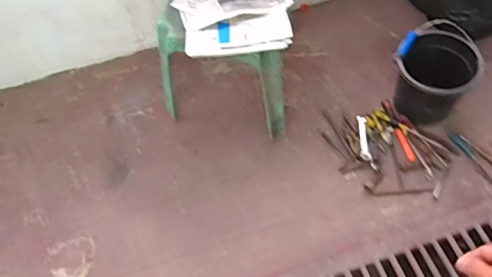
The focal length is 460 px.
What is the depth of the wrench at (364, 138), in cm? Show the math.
Edges: (359, 115), (366, 161)
Real size across the line of sight ≈ 15.8 cm
Size in the image = √((366 - 359)² + (161 - 115)²) = 47 px
Depth = focal length · real size / size in the image = 460 · 15.8 / 47 = 154.6 cm
